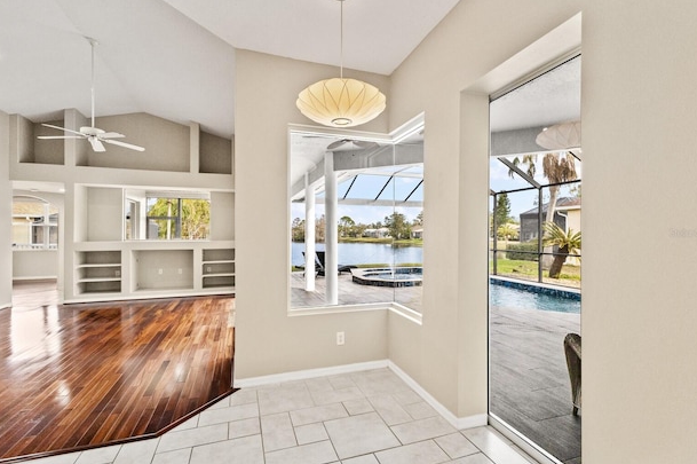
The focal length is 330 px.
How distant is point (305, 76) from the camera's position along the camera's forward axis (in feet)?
10.4

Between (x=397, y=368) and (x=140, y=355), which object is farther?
(x=140, y=355)

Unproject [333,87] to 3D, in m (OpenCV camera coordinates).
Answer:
(-0.10, -0.92, 2.12)

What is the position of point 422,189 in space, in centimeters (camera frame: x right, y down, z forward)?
(68, -38, 301)

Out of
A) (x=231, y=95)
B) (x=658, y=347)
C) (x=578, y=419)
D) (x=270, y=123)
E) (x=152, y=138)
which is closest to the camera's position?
(x=658, y=347)

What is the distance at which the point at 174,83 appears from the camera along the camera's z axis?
5385mm

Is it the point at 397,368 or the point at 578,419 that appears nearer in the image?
the point at 578,419

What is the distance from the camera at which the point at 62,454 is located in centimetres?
208

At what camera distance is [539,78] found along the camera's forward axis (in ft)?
6.75

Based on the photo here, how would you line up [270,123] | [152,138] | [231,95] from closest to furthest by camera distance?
[270,123] → [231,95] → [152,138]

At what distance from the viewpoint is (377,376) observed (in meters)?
3.24

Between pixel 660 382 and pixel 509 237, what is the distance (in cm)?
118

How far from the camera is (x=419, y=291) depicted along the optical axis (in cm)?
312

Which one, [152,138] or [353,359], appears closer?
[353,359]

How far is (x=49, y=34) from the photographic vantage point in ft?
14.4

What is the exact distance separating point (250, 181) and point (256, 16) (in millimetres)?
1297

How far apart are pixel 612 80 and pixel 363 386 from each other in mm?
2775

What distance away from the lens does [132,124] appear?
728 cm

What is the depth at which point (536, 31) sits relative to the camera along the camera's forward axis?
174cm

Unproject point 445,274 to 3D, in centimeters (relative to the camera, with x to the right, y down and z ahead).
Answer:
(74, 32, 254)

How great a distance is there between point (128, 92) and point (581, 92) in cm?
725

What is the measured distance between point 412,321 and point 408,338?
19cm

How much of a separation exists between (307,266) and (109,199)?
6.38 metres
